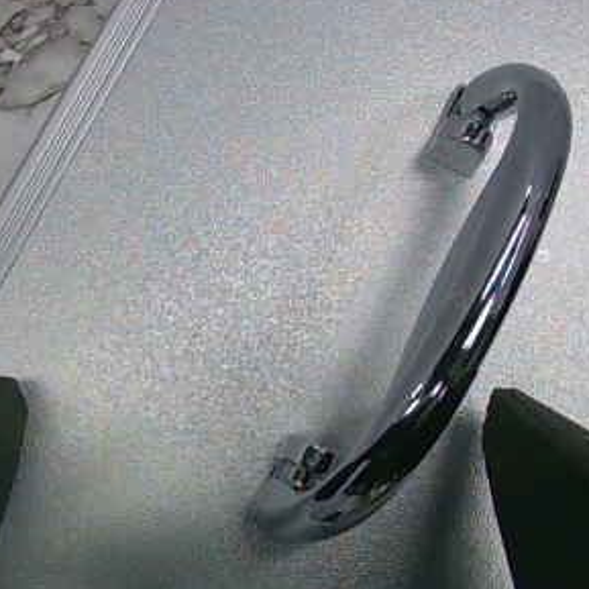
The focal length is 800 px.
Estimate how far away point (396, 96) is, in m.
0.17
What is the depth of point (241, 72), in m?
0.17
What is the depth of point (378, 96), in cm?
16.6
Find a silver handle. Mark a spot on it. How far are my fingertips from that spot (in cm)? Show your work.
Where the fingertips would meet: pixel (244, 410), depth ≈ 14.9 cm
Silver handle: pixel (467, 320), depth ≈ 11.3 cm
Ahead = object depth − fingertip depth = 11.3 − 14.9 = -3.6 cm
Right of the fingertips ≈ 3.3 cm
Down from the fingertips ≈ -1.7 cm
Total distance = √(ahead² + right² + down²) = √((-3.6)² + 3.3² + (-1.7)²) = 5.2 cm
